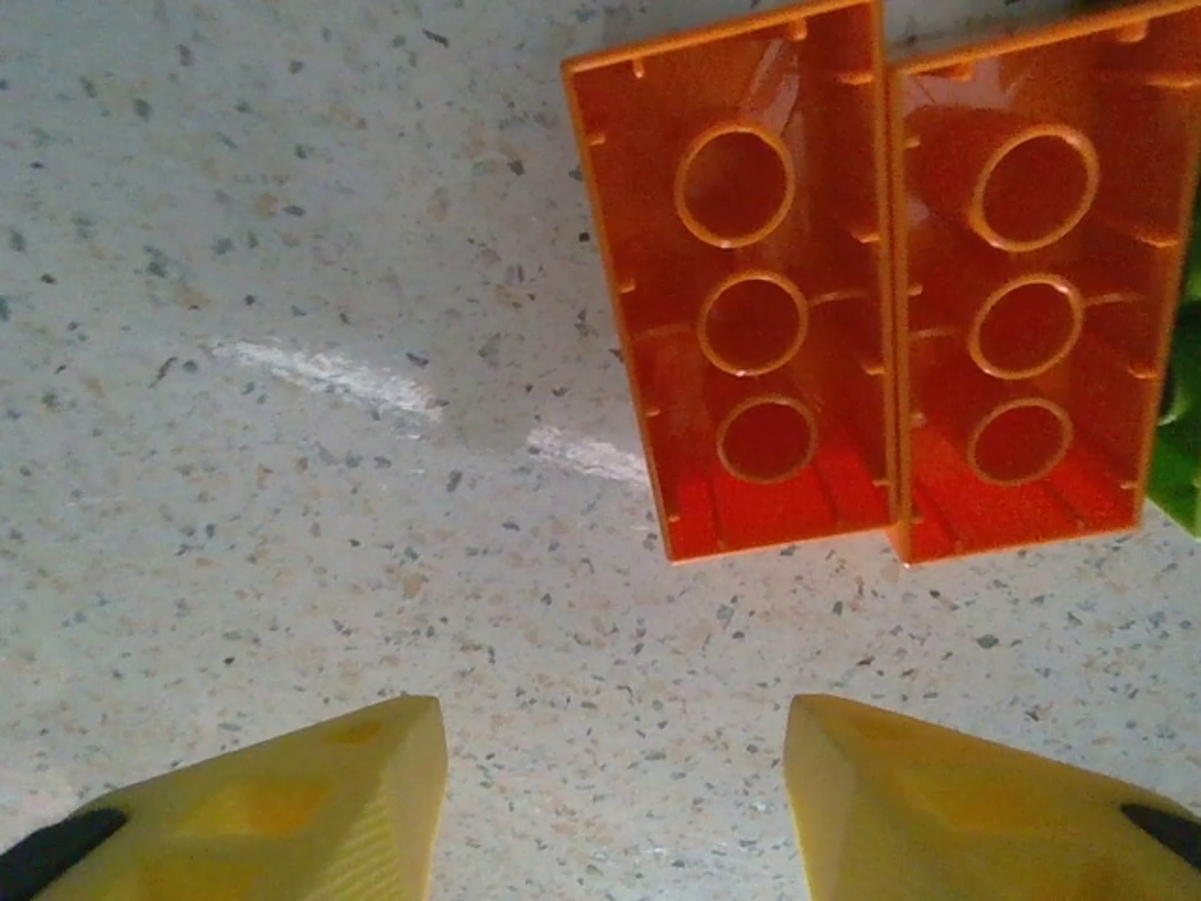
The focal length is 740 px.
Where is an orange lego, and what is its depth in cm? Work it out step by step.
Pixel: (732, 136)
Endpoints: (616, 313), (888, 255)
Apparent size = √((888 - 616)² + (313 - 255)²) = 278 px
Physical size ≈ 3.1 cm
Distance = focal length × physical size / apparent size = 740 × 3.1 / 278 = 8.3 cm
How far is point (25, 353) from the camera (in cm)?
11.3
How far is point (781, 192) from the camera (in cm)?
7.9
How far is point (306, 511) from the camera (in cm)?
12.7
